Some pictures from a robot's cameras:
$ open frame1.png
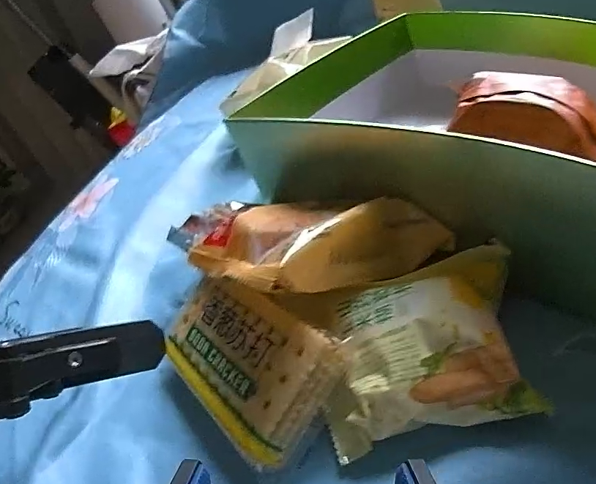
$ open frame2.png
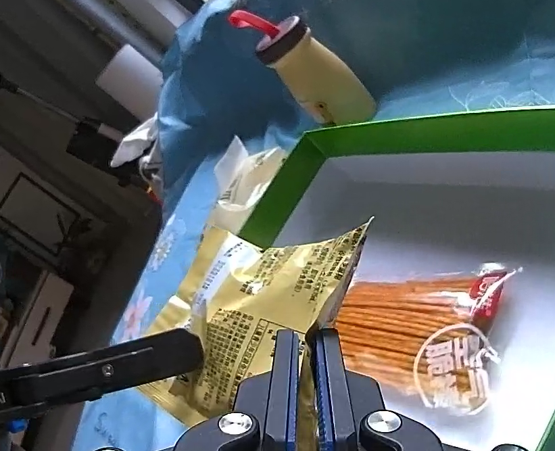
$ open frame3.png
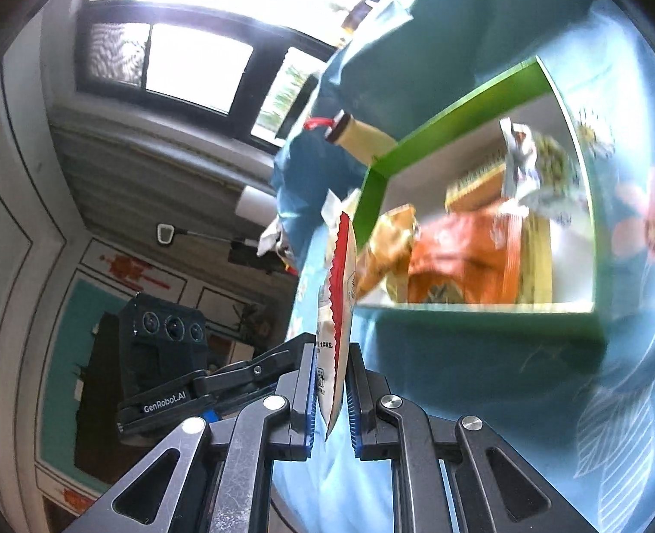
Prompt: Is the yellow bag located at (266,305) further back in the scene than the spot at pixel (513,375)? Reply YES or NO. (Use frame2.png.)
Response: NO

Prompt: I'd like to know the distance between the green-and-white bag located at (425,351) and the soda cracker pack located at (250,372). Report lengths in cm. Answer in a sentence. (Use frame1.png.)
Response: The green-and-white bag located at (425,351) and the soda cracker pack located at (250,372) sit about 6.7 cm from each other.

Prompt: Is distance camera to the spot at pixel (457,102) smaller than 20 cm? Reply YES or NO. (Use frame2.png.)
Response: NO

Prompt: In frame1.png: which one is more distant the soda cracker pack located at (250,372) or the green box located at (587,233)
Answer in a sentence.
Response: Looking at the soda cracker pack located at (250,372) and the green box located at (587,233), the one further back is the soda cracker pack.

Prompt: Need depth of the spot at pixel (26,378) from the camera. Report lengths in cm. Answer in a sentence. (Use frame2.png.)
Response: The estimated depth of the spot at pixel (26,378) from the camera is 11.7 cm.

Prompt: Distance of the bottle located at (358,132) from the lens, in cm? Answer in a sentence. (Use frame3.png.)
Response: The depth at the bottle located at (358,132) is 38.1 cm.

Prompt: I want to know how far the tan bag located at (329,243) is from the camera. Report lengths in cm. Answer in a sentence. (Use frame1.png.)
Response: The tan bag located at (329,243) appears at a camera distance of 16.1 cm.

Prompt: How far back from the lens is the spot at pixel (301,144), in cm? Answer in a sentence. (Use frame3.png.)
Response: Measured from the camera, the spot at pixel (301,144) is 61.0 cm away.

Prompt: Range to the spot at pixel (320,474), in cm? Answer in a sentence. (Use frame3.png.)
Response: The camera sees the spot at pixel (320,474) at a depth of 25.2 cm.

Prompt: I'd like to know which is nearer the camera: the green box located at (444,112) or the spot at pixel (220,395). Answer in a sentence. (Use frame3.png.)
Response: Of the spot at pixel (220,395) and the green box located at (444,112), the one nearer the lens is the spot at pixel (220,395).

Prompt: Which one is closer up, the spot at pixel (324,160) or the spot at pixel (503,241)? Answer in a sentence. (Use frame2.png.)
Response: Comparing how far the spot at pixel (324,160) and the spot at pixel (503,241) are from the camera, the nearer is the spot at pixel (503,241).

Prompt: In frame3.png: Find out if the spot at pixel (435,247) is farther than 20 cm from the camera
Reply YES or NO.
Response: NO

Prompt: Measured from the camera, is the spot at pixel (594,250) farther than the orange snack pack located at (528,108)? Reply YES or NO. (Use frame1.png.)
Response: NO

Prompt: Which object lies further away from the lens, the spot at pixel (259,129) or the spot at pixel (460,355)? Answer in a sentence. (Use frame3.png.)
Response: Ranking the spot at pixel (259,129) and the spot at pixel (460,355) by depth, the farther comes out as the spot at pixel (259,129).

